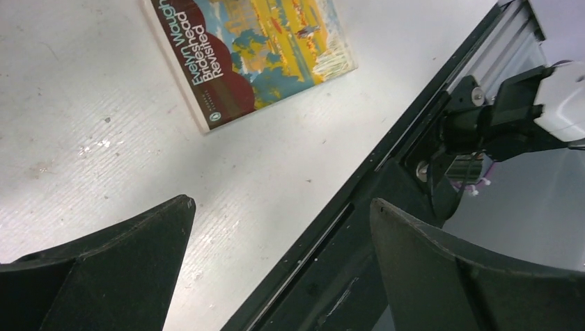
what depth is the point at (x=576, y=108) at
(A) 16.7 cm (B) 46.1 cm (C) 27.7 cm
C
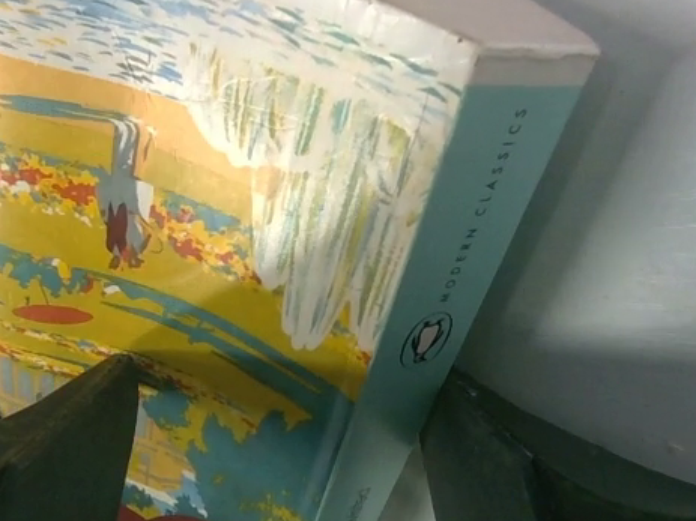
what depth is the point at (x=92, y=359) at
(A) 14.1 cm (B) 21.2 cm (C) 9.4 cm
A
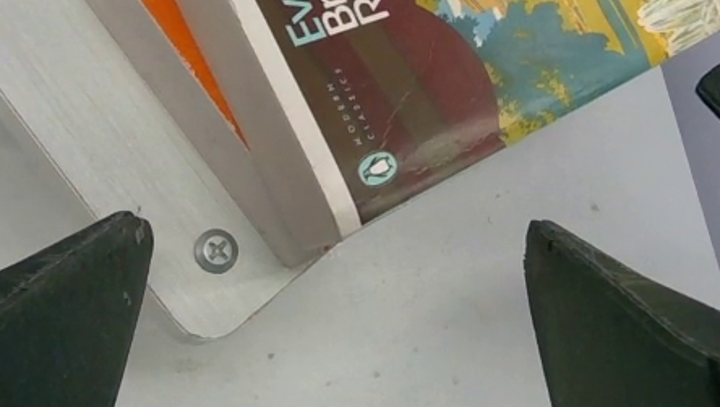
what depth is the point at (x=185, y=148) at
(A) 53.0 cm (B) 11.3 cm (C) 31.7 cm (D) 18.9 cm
D
